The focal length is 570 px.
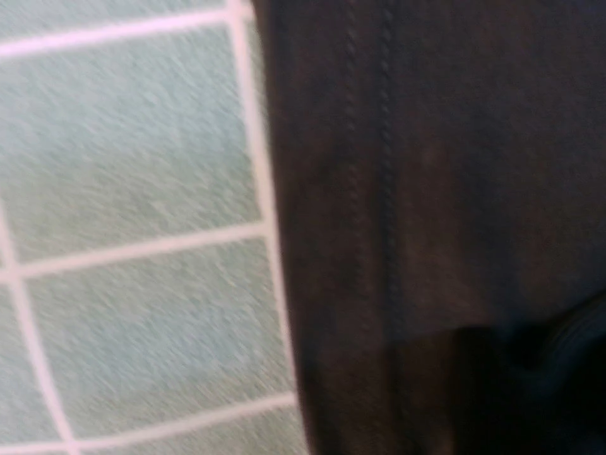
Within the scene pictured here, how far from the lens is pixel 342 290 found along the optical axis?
0.109m

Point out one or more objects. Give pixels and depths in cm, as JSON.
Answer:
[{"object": "stitched hem", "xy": [367, 189], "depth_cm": 10.3}]

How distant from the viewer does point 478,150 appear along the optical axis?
4.03 inches

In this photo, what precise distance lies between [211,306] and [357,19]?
0.059 m

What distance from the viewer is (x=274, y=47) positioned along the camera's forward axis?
9.6cm

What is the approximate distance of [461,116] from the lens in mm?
100

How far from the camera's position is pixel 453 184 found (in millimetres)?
104

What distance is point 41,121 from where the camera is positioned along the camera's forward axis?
10.0 cm

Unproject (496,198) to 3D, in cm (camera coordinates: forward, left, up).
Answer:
(10.5, -3.6, 0.6)

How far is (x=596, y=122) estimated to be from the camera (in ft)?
0.334

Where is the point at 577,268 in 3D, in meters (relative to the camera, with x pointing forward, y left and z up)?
(0.110, -0.054, -0.008)

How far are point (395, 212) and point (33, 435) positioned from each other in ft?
0.285

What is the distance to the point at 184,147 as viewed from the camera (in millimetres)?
102

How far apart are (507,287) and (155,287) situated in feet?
0.223
